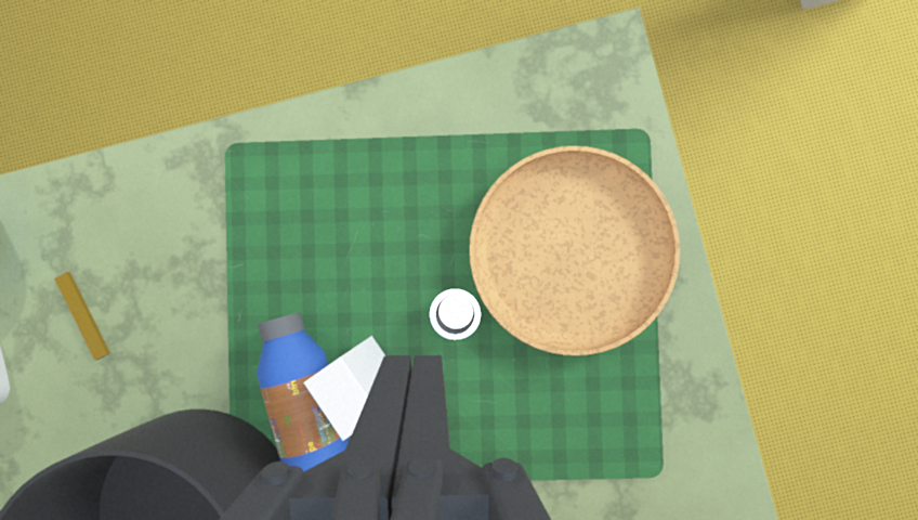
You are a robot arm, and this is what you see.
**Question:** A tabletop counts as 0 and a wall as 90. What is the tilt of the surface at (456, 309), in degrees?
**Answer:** around 0°

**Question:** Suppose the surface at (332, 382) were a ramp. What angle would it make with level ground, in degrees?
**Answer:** around 0°

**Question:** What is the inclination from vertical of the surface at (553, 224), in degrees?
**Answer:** around 90°

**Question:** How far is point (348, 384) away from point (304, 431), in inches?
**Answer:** around 3in

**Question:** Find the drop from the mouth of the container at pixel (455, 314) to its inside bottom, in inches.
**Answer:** around 1in

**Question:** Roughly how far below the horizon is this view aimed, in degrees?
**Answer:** around 88°

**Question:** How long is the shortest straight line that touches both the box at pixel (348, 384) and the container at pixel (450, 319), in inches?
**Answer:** around 2in

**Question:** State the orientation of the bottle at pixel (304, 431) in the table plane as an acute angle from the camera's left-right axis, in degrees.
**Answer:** around 74°

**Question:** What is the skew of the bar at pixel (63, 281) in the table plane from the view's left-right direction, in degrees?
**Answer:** around 62°

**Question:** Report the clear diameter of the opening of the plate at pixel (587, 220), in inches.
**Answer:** around 6in

